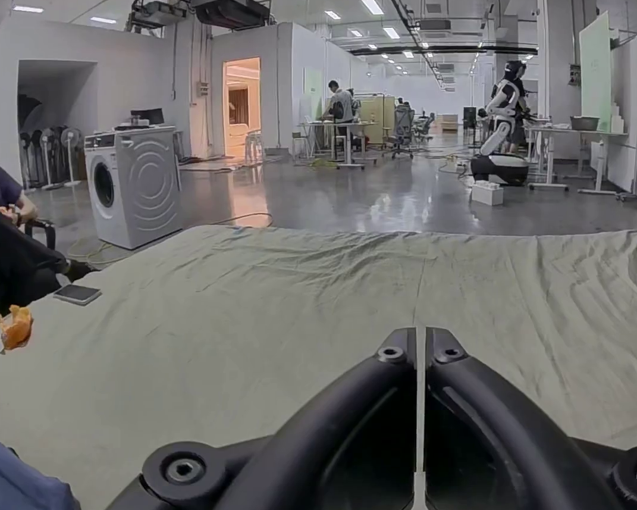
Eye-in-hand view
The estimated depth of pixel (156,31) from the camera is 6.4 m.
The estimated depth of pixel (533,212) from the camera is 2.6 m.
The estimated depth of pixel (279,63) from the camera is 6.5 m.
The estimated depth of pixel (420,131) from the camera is 6.4 m.
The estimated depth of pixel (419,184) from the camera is 4.0 m.
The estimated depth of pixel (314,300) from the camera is 0.7 m.
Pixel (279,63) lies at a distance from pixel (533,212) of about 6.1 m.
